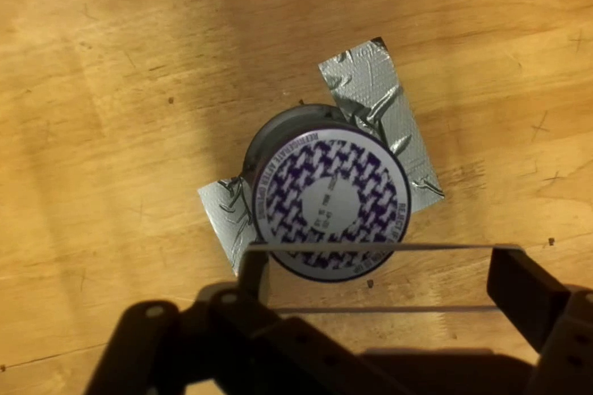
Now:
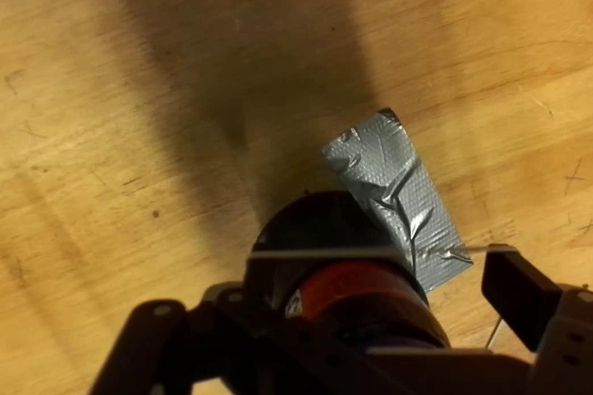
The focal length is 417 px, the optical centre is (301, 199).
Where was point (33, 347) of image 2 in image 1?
[38, 210]
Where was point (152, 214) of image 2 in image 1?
[167, 100]
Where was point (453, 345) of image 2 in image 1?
[421, 282]
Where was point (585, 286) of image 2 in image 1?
[551, 241]
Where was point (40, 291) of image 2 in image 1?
[58, 156]
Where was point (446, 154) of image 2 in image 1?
[426, 87]
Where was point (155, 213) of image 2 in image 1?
[170, 100]
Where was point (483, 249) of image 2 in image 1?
[454, 184]
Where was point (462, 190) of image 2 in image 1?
[437, 124]
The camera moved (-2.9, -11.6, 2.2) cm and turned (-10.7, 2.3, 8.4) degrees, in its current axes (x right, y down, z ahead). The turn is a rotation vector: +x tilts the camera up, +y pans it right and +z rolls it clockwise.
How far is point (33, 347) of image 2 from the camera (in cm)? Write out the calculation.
Same point in image 1: (38, 210)
Lens distortion: small
Corrected for the turn = (38, 210) rotated by (10.7, -2.3, -8.4) degrees = (12, 172)
Parallax in y = 172 - 347 = -175 px
Pixels from centre = 172 - 199 = -27 px
Depth = (focal length * move down - pixels from centre * move ahead) / parallax = (417 * (-11.6) - (-27) * 2.2) / (-175) = (-4837.2 - (-59.4)) / (-175) = -4777.8 / (-175) = 27.3 cm
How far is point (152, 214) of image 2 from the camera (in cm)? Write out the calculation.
Same point in image 1: (167, 100)
Lens distortion: small
Corrected for the turn = (167, 100) rotated by (10.7, -2.3, -8.4) degrees = (119, 35)
Parallax in y = 35 - 214 = -179 px
Pixels from centre = 35 - 199 = -164 px
Depth = (focal length * move down - pixels from centre * move ahead) / parallax = (417 * (-11.6) - (-164) * 2.2) / (-179) = (-4837.2 - (-360.8)) / (-179) = -4476.4 / (-179) = 25.0 cm
